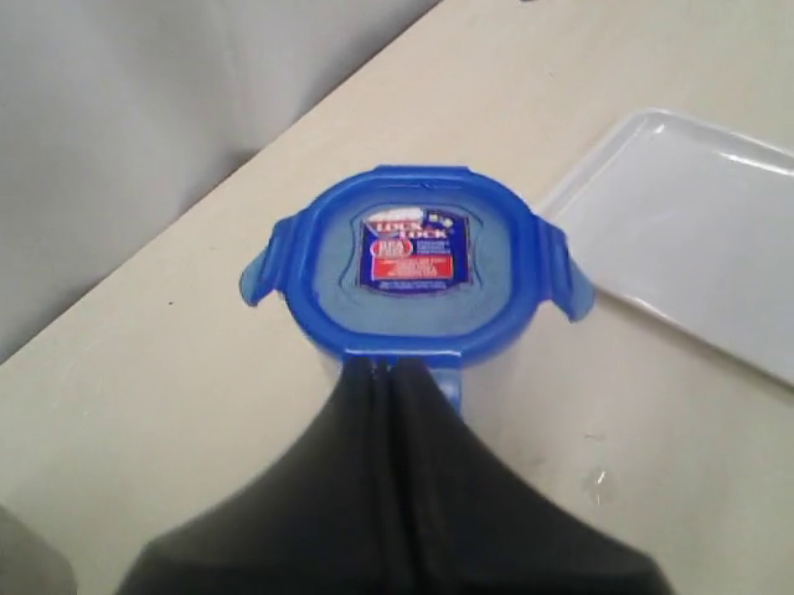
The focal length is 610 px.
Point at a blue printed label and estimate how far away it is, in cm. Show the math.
Position in the image: (414, 247)
Opposite edges: (360, 251), (468, 251)
Span in pixels = 468 - 360 = 108 px
Real span ~ 3.4 cm
Distance = focal length * real span / span in pixels = 610 * 3.4 / 108 = 19.2 cm
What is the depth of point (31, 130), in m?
0.356
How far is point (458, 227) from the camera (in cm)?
19.8
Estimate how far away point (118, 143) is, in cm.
40.5
